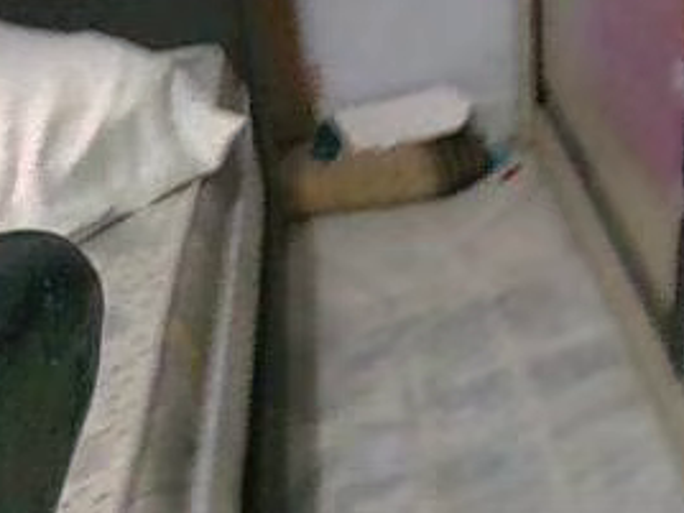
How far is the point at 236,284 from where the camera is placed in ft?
3.272

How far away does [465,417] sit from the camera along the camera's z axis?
1.224m

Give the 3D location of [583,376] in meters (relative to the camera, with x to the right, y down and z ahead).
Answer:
(0.291, 0.145, 1.252)

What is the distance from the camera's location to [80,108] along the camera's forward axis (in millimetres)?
955

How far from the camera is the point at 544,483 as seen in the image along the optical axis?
1123mm

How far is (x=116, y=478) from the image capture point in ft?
2.248

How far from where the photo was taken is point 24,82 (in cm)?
95.9

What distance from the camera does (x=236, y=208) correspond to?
1.092m

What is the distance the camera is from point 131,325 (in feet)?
2.718

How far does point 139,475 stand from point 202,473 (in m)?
0.072

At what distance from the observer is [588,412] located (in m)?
1.203

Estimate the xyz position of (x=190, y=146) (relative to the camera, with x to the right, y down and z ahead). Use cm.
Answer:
(-14.9, -10.8, 102.0)

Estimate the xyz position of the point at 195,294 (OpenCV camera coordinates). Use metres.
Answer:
(-0.125, 0.032, 0.890)
